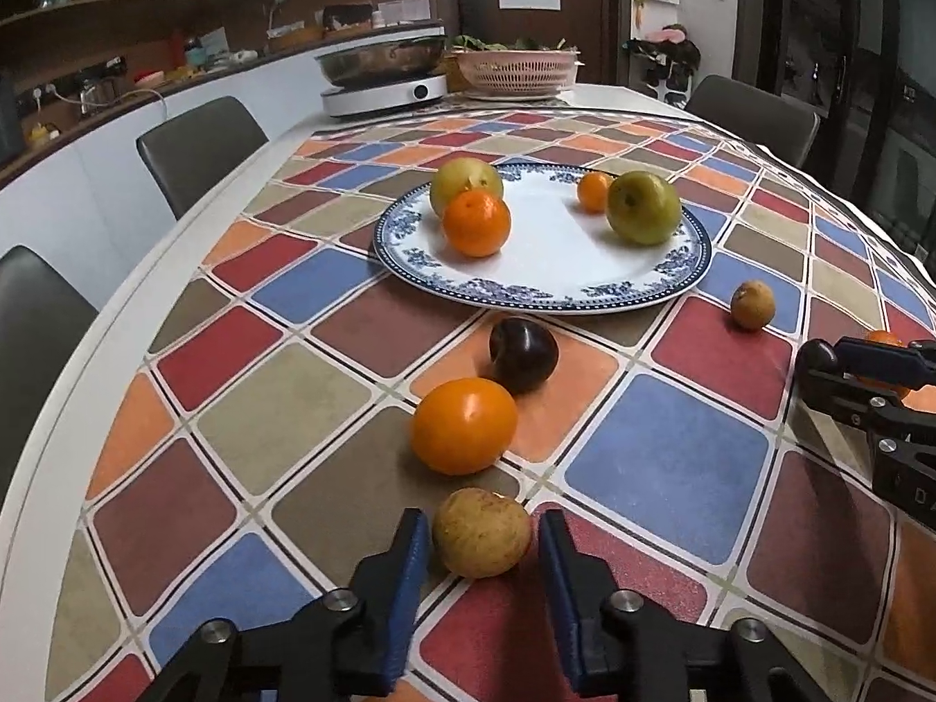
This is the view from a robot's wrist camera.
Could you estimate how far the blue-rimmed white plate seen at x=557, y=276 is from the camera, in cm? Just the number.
22.0
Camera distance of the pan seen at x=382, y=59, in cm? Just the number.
53.6
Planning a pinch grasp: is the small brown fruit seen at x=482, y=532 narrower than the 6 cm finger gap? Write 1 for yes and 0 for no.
1
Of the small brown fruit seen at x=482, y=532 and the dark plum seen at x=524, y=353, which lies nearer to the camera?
small brown fruit
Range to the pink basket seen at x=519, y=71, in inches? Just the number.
22.2
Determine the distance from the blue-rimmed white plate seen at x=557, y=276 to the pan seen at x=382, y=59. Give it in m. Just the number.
0.661
